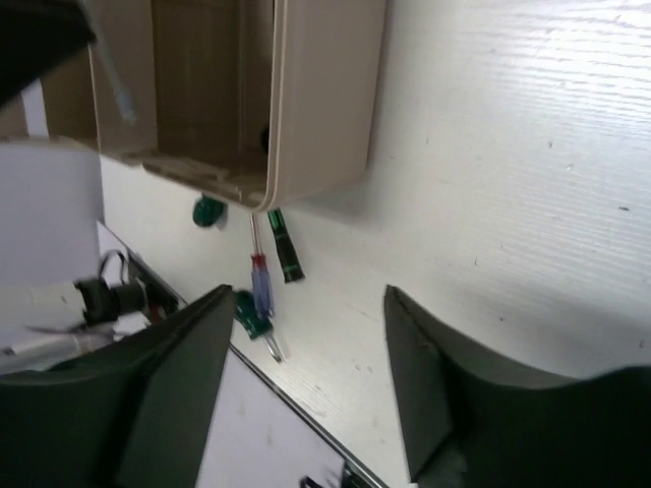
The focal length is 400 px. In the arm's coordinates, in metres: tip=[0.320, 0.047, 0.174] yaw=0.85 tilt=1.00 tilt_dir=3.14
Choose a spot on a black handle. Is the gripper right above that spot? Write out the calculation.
Black handle: pixel (288, 258)
Going straight down, the gripper lands at: (494, 241)
Offset right in the image ≈ -0.206 m
Offset up in the image ≈ -0.045 m
Image right, in the arm's axes = (cos(yaw), sin(yaw)) = (cos(0.85), sin(0.85)) = (0.660, 0.751)
Image up, in the arm's axes = (-sin(yaw), cos(yaw)) = (-0.751, 0.660)
Move = offset right × image right + offset up × image up = -0.206 × (0.660, 0.751) + (-0.045) × (-0.751, 0.660) = (-0.102, -0.184) m
Goal = tip + move = (0.320, 0.047) + (-0.102, -0.184) = (0.218, -0.137) m
Length of the move = √((-0.102)² + (-0.184)²) = 0.210 m
Lined up (within 0.02 m)? 0.210 ≥ 0.02, so no
